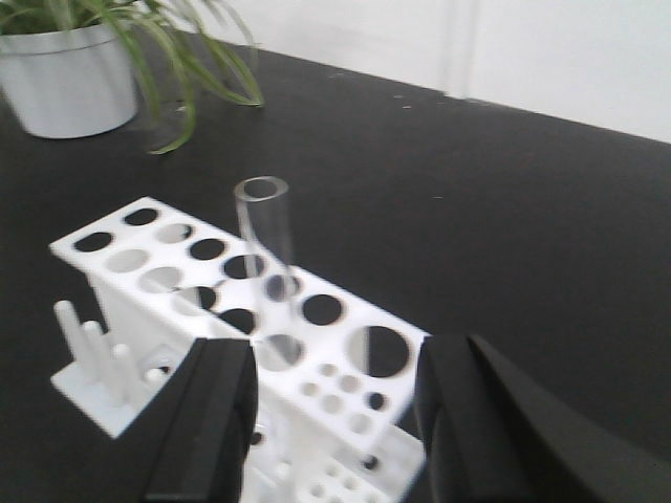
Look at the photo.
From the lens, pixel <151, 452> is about 7.8 cm away.
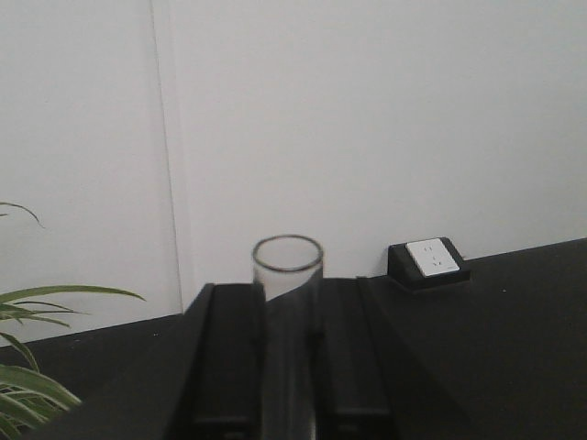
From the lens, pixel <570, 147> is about 108.9 cm away.
